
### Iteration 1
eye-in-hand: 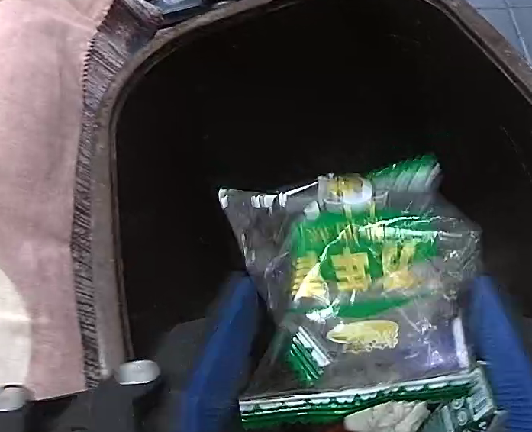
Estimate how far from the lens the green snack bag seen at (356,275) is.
0.112 meters.
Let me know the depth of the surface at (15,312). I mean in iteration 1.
0.161 meters.
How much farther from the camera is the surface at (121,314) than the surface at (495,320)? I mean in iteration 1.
0.082 meters.

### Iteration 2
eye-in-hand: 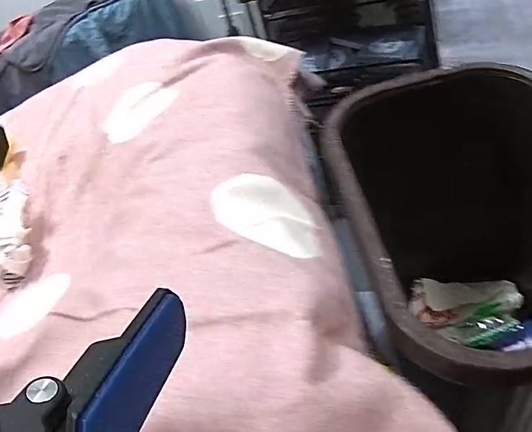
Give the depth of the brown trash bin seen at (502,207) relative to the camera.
0.477 meters.
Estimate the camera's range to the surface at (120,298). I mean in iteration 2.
0.222 meters.
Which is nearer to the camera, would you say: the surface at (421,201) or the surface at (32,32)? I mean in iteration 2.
The surface at (421,201).
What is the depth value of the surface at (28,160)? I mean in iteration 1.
0.212 meters.
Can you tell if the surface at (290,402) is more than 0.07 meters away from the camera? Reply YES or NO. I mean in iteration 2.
YES.
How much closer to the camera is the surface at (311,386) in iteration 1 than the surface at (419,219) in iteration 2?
0.402 meters.
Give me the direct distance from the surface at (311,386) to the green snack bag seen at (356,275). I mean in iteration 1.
0.029 meters.
